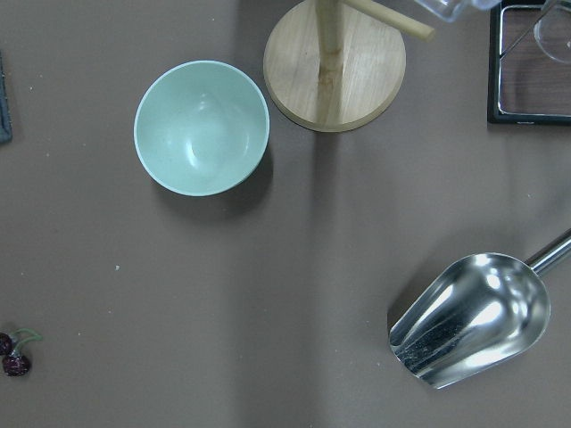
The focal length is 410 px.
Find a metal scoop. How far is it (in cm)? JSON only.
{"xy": [483, 312], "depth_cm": 38.7}
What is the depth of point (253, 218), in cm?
44.2
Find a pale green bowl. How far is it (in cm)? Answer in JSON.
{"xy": [202, 118], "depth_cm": 44.7}
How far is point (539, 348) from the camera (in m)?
0.40
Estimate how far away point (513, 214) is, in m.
0.41
